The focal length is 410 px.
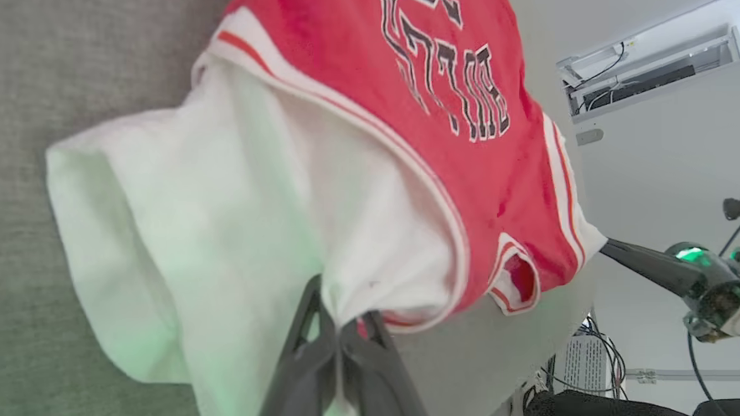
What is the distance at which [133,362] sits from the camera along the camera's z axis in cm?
10.5

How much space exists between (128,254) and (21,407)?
0.141 ft

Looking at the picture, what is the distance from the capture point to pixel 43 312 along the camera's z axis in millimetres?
93

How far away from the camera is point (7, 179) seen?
91mm

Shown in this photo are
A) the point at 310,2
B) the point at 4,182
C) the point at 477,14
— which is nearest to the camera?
the point at 4,182

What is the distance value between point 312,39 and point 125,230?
88mm

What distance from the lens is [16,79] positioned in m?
0.10

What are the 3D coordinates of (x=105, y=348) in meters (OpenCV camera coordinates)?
(-0.069, 0.037, 0.101)

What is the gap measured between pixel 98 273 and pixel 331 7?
114 mm

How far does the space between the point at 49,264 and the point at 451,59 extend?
0.23 metres

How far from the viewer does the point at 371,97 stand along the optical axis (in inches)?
5.88

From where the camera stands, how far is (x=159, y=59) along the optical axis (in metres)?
0.12

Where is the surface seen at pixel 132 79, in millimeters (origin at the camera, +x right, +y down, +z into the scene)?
(-69, -37, 115)

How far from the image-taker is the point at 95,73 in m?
0.11

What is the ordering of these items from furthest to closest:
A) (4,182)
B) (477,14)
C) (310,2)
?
(477,14), (310,2), (4,182)

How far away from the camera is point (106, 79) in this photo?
110 millimetres

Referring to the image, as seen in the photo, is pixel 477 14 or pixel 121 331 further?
pixel 477 14

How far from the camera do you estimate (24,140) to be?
3.73 inches

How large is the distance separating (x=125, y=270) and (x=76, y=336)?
2.0cm

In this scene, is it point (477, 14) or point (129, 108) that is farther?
point (477, 14)

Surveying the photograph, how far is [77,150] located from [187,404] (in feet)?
0.26

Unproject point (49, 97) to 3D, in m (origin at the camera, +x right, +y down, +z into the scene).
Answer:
(-0.083, -0.029, 0.100)

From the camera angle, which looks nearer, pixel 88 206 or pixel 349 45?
pixel 88 206
